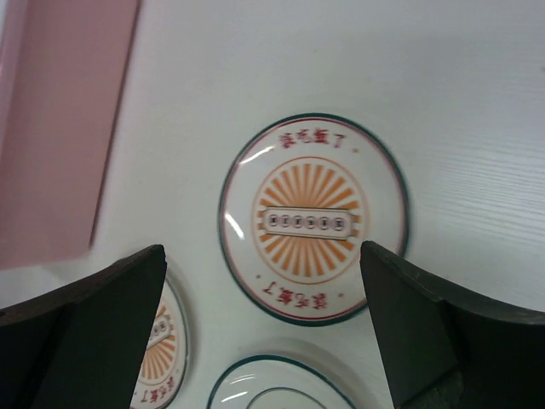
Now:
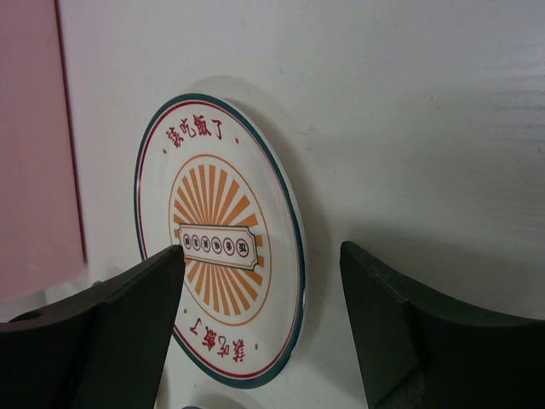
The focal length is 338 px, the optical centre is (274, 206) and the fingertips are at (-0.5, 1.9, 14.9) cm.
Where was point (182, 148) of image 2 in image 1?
[291, 149]
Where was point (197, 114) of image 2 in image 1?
[322, 128]
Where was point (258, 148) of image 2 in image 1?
[380, 157]
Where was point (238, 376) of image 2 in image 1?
[319, 318]
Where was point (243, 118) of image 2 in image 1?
[372, 135]
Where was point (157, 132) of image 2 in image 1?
[269, 135]
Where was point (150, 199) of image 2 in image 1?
[240, 186]
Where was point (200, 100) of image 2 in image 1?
[329, 119]
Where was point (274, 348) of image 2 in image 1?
[361, 293]
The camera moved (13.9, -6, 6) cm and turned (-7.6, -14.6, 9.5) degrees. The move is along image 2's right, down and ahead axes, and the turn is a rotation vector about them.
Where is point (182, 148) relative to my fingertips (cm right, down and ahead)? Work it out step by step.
Same point in image 1: (291, 149)
Lens distortion: small
With the camera's turn undone = (291, 149) rotated by (7.6, 14.6, -9.5) degrees = (368, 88)
Parallax in x = 368 - 182 = 186 px
Pixels from centre = 368 - 274 = 94 px
Depth = (focal length * move right - pixels from centre * move ahead) / parallax = (338 * 13.9 - 94 * 6) / 186 = (4698.2 - 564) / 186 = 4134.2 / 186 = 22.2 cm
Right of the camera = (x - centre x) * depth / focal length = (182 - 274) * 22.2 / 338 = -6.0 cm
Down from the camera = (y - centre y) * depth / focal length = (148 - 206) * 22.2 / 338 = -3.8 cm
From the fingertips = (right, down, depth) - fingertips = (-6.0, -3.8, 22.2) - (-0.5, 1.9, 14.9) = (-5.5, -5.7, 7.3) cm
Would closing now pinch that exact spot? no
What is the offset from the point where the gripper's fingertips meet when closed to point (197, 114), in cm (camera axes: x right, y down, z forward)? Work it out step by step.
Same point in image 1: (322, 128)
Lens distortion: small
With the camera's turn undone = (322, 128) rotated by (7.6, 14.6, -9.5) degrees = (400, 56)
Parallax in x = 400 - 197 = 203 px
Pixels from centre = 400 - 274 = 126 px
Depth = (focal length * move right - pixels from centre * move ahead) / parallax = (338 * 13.9 - 126 * 6) / 203 = (4698.2 - 756) / 203 = 3942.2 / 203 = 19.4 cm
Right of the camera = (x - centre x) * depth / focal length = (197 - 274) * 19.4 / 338 = -4.4 cm
Down from the camera = (y - centre y) * depth / focal length = (114 - 206) * 19.4 / 338 = -5.3 cm
From the fingertips = (right, down, depth) - fingertips = (-4.4, -5.3, 19.4) - (-0.5, 1.9, 14.9) = (-3.9, -7.2, 4.5) cm
Would closing now pinch that exact spot? no
